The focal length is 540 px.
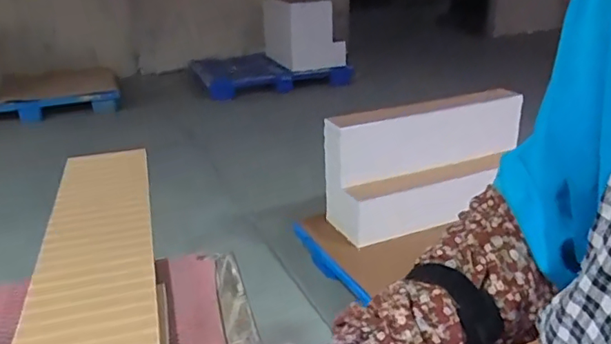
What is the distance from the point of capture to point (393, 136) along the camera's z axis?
1665 mm

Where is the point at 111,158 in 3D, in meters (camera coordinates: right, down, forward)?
(-0.286, -0.020, 0.795)

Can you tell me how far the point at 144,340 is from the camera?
0.58m

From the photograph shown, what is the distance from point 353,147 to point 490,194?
122.1 cm

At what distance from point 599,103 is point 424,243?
61.62 inches

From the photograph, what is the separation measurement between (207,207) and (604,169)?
6.106 ft

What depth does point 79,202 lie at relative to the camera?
2.199ft

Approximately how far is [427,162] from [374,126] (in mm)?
226

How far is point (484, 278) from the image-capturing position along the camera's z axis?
0.35 metres

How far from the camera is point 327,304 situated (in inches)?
60.49

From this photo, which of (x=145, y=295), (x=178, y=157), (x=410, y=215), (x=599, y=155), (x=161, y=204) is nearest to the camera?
(x=599, y=155)

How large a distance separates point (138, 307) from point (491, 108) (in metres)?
1.43

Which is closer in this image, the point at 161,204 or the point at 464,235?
the point at 464,235

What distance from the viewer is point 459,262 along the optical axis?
0.36 metres

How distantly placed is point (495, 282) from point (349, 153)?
4.160 ft

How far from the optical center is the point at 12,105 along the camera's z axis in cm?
259.2

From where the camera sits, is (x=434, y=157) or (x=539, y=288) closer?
(x=539, y=288)

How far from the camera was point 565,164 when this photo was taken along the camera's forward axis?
31.8cm

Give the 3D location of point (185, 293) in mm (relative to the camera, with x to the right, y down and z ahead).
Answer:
(-120, 121, 537)

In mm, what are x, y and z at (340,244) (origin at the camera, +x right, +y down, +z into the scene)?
(113, 236, 1752)

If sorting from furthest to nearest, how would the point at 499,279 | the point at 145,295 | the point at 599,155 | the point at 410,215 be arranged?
the point at 410,215 > the point at 145,295 > the point at 499,279 > the point at 599,155

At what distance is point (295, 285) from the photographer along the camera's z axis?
1631 mm
